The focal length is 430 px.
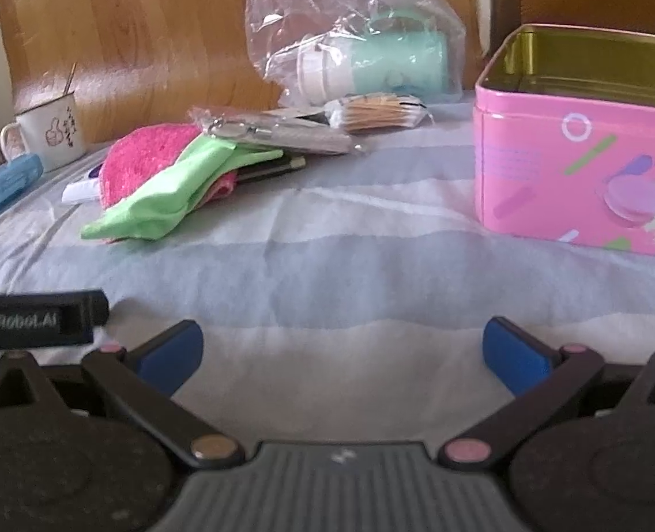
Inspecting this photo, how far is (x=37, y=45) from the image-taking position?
480 mm

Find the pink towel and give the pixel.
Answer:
(136, 164)

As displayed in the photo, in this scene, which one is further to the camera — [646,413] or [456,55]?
[456,55]

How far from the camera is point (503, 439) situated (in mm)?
61

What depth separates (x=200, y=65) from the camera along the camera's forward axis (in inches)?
18.80

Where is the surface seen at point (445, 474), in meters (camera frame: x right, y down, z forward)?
(0.016, 0.030, 0.054)

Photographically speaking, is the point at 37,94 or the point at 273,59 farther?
the point at 37,94

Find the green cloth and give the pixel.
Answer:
(160, 204)

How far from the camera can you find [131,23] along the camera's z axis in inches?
17.92

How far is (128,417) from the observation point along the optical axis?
0.07 m

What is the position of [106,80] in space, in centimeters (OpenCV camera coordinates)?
(-31.6, -25.5, 50.5)

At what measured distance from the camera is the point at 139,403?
0.237ft

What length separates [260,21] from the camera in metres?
0.39

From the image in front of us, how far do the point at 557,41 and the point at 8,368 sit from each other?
44.6cm

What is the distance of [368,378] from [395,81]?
307 mm

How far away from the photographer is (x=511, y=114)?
15.8 centimetres

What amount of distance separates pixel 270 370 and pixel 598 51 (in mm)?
400

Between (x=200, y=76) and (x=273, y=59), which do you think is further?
(x=200, y=76)

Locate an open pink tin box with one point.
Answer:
(632,153)

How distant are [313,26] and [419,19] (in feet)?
0.35
